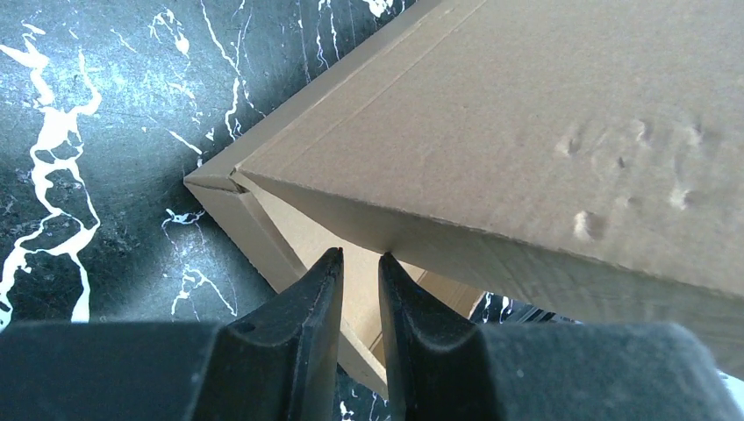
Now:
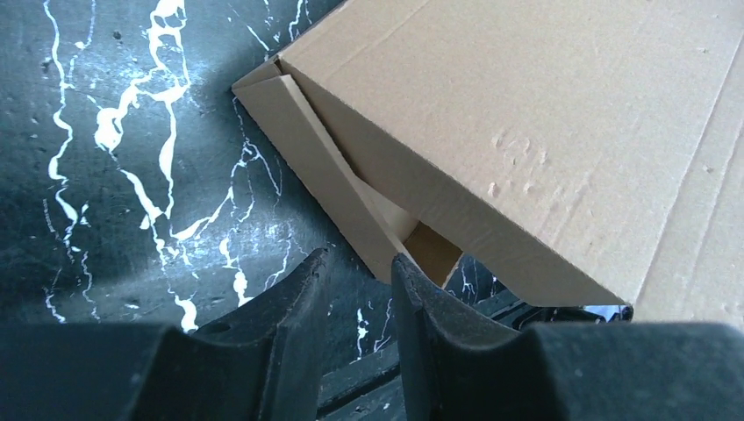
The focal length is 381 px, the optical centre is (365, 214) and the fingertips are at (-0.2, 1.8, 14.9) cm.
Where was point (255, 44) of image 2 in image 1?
[184, 150]
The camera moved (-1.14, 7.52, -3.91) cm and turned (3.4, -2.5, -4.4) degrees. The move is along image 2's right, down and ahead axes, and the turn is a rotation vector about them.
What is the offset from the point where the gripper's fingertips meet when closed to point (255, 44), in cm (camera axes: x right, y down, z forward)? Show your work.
Same point in image 1: (184, 150)
Lens distortion: small
With the camera's turn undone = (184, 150) rotated by (-3.4, 2.5, 4.4) degrees = (210, 161)
Shift in y = 161 - 44 = 117 px
Pixels from centre = 161 - 214 = -53 px
Depth = (focal length * move down - pixels from centre * move ahead) / shift = (381 * 7.52 - (-53) * (-3.91)) / 117 = (2865.12 - 207.23) / 117 = 2657.89 / 117 = 22.7 cm
Right of the camera = (x - centre x) * depth / focal length = (255 - 365) * 22.7 / 381 = -6.6 cm
Down from the camera = (y - centre y) * depth / focal length = (44 - 214) * 22.7 / 381 = -10.1 cm
Offset = (right, down, depth) - fingertips = (-6.6, -10.1, 22.7) - (-0.2, 1.8, 14.9) = (-6.4, -11.9, 7.8) cm
Between the fingers? no
